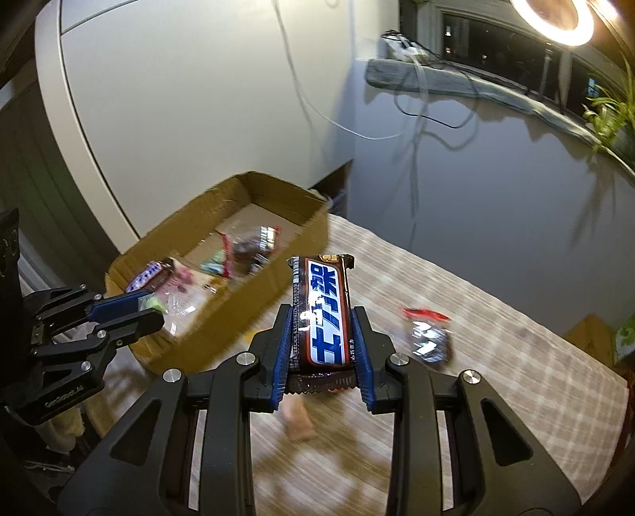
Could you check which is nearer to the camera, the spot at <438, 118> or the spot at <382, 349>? the spot at <382, 349>
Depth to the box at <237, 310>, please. 21.5 centimetres
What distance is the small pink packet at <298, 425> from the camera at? 17.3 centimetres
